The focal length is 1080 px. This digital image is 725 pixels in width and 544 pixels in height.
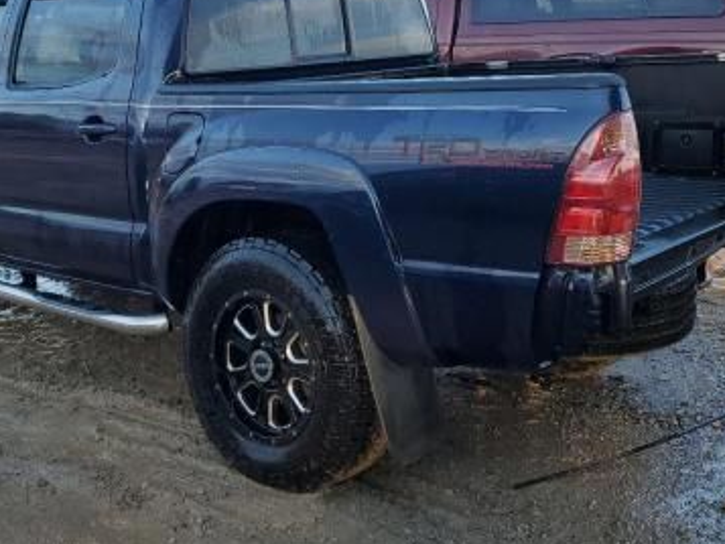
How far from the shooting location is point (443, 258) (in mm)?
3309

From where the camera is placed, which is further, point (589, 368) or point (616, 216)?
point (589, 368)

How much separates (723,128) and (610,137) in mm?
2410

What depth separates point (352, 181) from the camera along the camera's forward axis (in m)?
3.46

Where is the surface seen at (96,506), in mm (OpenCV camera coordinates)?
(-948, 834, 3844)

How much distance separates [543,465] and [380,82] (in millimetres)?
1647

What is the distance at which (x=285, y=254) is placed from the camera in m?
3.75

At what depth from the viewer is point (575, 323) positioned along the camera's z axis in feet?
10.3

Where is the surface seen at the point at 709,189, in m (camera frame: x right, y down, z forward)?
(1.58, -0.38, 4.96)

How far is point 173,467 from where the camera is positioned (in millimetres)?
4150

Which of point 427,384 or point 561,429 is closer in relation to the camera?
point 427,384

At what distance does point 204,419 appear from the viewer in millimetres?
4088

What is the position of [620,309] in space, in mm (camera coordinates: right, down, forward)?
(745, 107, 3157)

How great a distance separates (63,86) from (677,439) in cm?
291

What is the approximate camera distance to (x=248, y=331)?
3.94m

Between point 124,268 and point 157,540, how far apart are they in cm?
122

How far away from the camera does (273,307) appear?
3.86 m

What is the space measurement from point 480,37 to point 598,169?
653cm

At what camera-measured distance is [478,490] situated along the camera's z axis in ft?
13.0

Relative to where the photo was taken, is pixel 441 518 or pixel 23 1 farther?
pixel 23 1

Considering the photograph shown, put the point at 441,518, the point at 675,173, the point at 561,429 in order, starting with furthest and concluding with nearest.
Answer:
1. the point at 675,173
2. the point at 561,429
3. the point at 441,518

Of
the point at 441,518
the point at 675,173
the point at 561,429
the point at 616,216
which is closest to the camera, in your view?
the point at 616,216

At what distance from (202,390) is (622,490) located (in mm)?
1581
